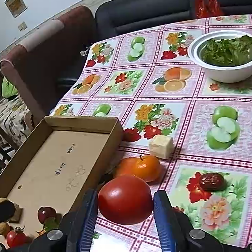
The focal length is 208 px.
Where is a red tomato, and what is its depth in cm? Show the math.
Position in the image: (125, 199)
Opposite edges: (120, 175), (129, 224)
Size in pixels = sqrt((129 - 120)^2 + (224 - 175)^2) = 50 px
Real size: about 3.1 cm
Distance from the camera = focal length * real size / size in pixels = 208 * 3.1 / 50 = 12.9 cm
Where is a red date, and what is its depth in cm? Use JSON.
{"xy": [211, 181], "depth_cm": 22.1}
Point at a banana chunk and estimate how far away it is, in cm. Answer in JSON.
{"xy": [161, 146], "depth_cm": 27.4}
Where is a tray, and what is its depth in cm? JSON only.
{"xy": [58, 166], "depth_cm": 36.6}
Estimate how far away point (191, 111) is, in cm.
32.9
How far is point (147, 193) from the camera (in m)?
0.12
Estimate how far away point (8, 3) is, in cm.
183.6
